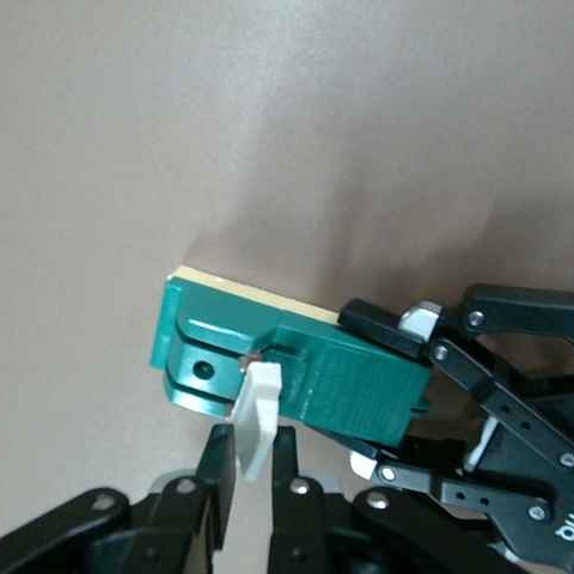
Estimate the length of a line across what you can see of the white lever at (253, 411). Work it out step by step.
True size ≈ 4.0 cm
Opposite edges: (245, 480), (260, 361)
Size in the image = √((260 - 245)² + (480 - 361)²) = 120 px
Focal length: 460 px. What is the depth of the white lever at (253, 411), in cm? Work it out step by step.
Depth = focal length · true size / size in the image = 460 · 4.0 / 120 = 15.3 cm
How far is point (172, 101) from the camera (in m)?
0.195
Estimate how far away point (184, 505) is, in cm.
11.1
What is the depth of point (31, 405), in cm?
25.5
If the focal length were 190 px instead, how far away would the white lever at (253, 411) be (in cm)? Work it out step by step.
Depth = focal length · true size / size in the image = 190 · 4.0 / 120 = 6.3 cm
